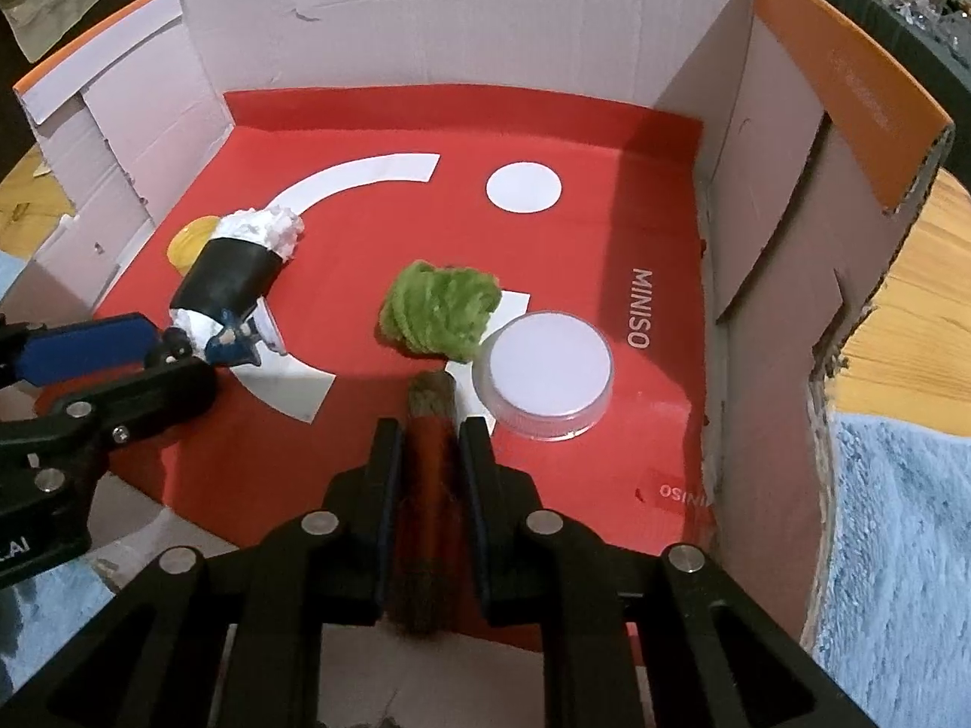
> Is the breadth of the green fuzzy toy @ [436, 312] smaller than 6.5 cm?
Yep
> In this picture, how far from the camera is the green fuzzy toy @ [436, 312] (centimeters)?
13.6 cm
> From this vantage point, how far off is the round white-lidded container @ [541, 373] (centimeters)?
12.8 cm
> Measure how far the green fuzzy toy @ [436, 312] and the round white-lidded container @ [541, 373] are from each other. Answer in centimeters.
3.5 cm
